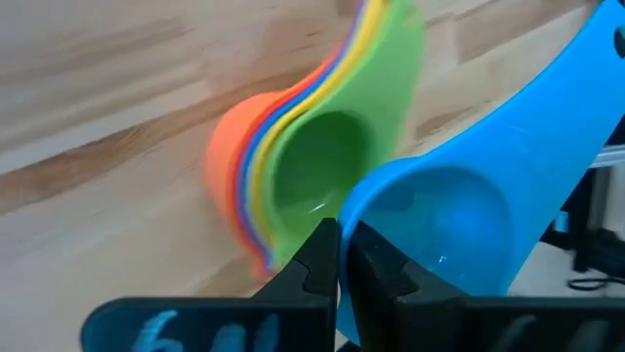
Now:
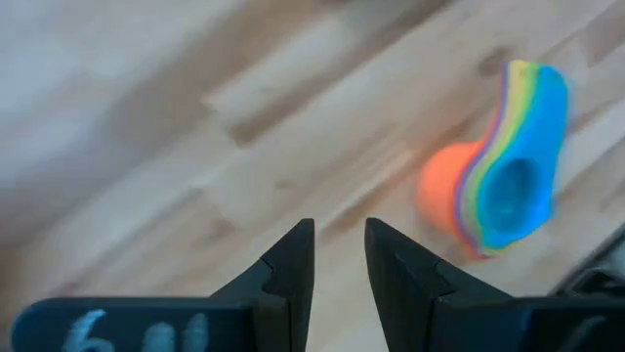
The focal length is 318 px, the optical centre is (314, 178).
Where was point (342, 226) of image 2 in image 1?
[37, 186]
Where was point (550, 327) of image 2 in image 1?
on the gripper
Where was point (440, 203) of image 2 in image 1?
[223, 172]
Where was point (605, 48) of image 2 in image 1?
[474, 47]
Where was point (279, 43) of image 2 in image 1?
out of view
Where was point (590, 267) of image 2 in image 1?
hidden
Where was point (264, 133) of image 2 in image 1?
out of view
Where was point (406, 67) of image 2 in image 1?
out of view
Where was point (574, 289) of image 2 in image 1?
hidden
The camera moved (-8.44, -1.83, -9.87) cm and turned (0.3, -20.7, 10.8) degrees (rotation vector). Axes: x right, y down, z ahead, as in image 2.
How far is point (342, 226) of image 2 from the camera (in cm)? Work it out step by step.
Same point in image 1: (37, 186)
Lens distortion: small
Without the rotation = (37, 186) rotated by (-0.3, 20.7, -10.8) degrees = (200, 218)
Parallax in x = 200 − 342 = -142 px
Pixels from centre = 200 − 314 = -114 px
Depth = (focal length × move right − pixels from centre × move ahead) / parallax = (318 × (-8.44) − (-114) × (-9.87)) / (-142) = (-2683.92 − 1125.18) / (-142) = -3809.1 / (-142) = 26.8 cm
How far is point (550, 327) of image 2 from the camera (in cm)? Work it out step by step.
Same point in image 1: it moves with the camera, so can't triangulate
Depth ≈ 3.6 cm
